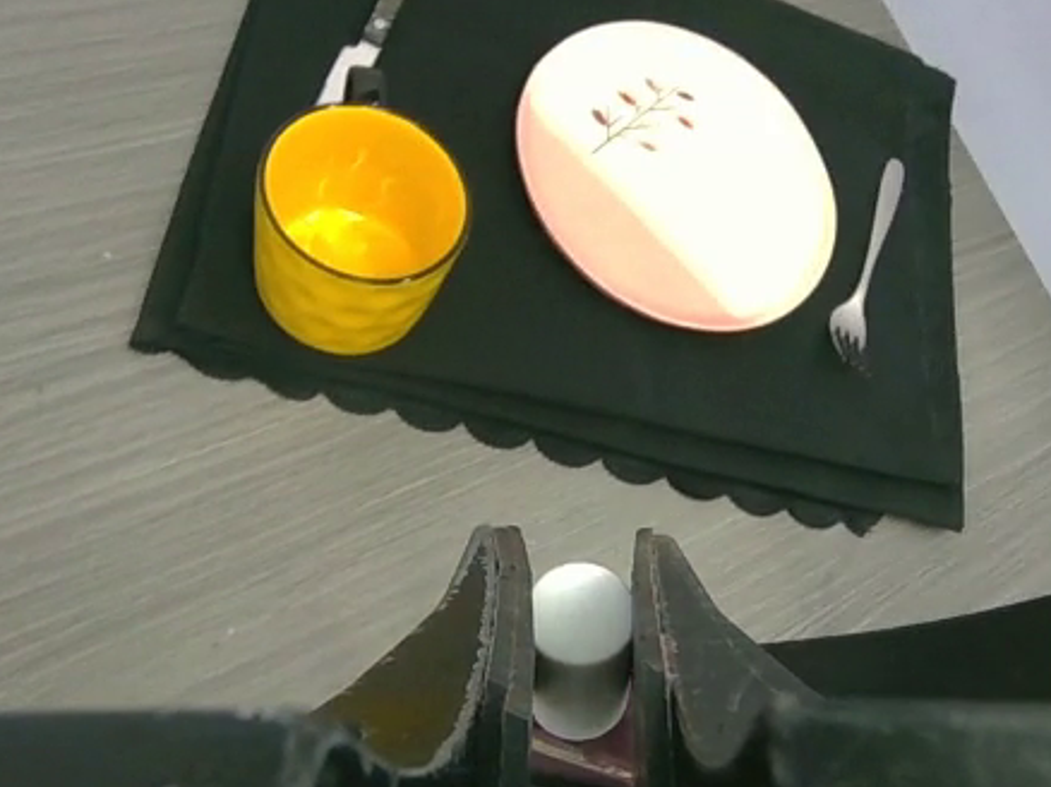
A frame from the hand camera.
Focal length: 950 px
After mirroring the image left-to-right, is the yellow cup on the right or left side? Right
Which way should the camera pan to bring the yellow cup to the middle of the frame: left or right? Left
